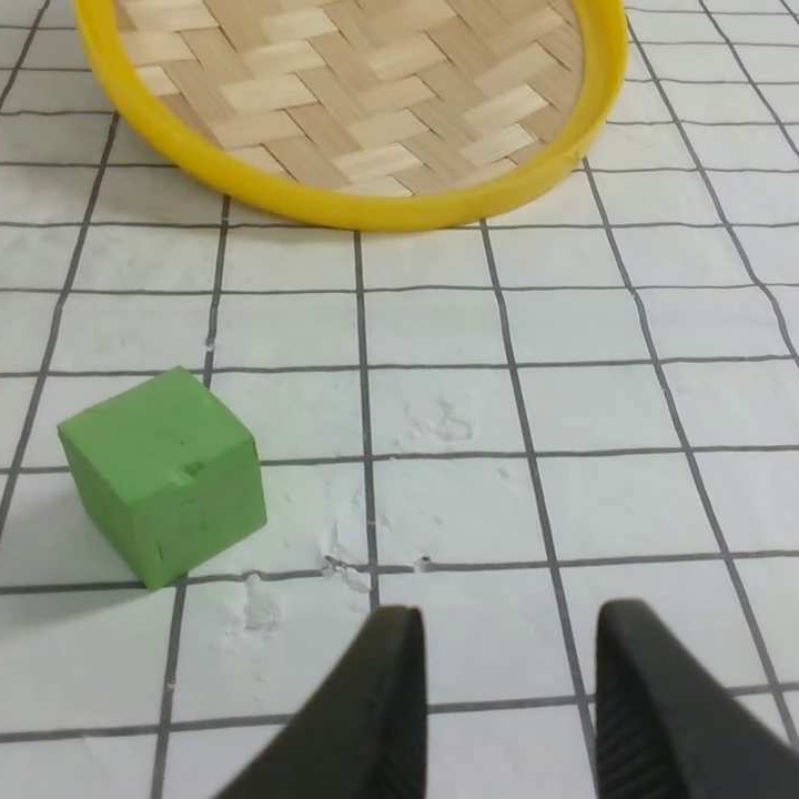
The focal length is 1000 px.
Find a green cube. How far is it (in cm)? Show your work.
Position in the image: (161, 476)
Edges: (119, 393), (218, 552)
Apparent size = √((218 - 119)² + (552 - 393)²) = 187 px
Actual size ≈ 4.6 cm
Distance from the camera = focal length · actual size / apparent size = 1000 · 4.6 / 187 = 24.6 cm
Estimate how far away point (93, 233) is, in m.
0.354
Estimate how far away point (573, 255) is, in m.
0.361
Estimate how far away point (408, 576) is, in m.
0.254
